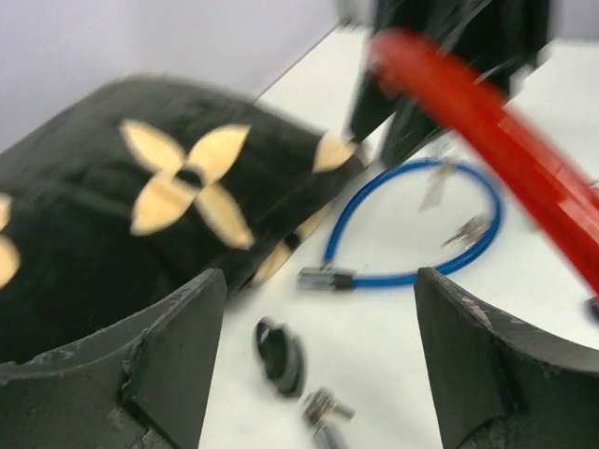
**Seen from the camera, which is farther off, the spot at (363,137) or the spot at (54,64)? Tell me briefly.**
The spot at (54,64) lies farther out.

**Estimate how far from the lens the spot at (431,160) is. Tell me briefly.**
I'd estimate 52 cm.

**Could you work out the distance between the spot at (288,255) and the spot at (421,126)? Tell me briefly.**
Somewhere around 31 cm.

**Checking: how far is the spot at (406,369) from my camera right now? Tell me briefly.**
Its depth is about 37 cm.

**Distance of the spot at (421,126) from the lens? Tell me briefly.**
Somewhere near 20 cm.

